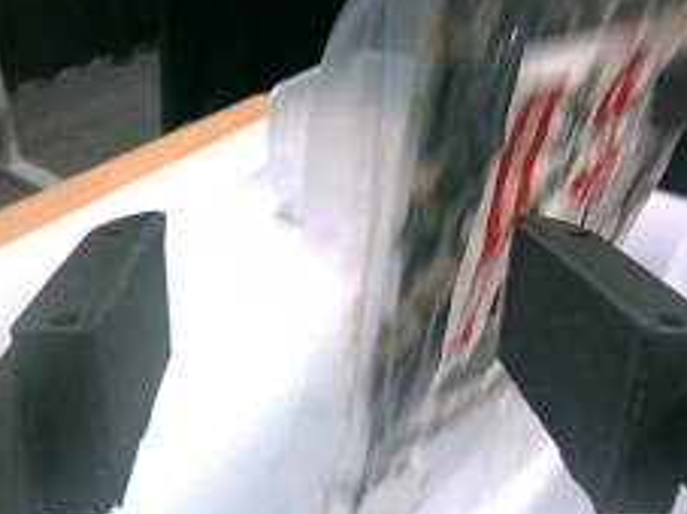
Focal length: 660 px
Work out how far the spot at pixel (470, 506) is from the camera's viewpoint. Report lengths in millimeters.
around 305 millimeters
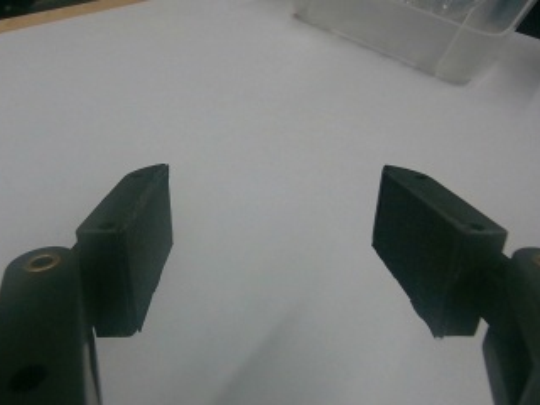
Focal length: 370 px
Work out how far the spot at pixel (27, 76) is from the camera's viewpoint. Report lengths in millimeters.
around 265 millimeters
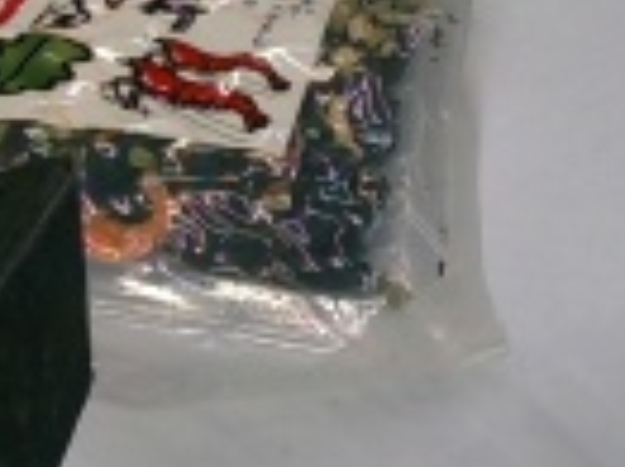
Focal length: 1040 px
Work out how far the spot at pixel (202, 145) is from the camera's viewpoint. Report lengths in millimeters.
around 222 millimeters
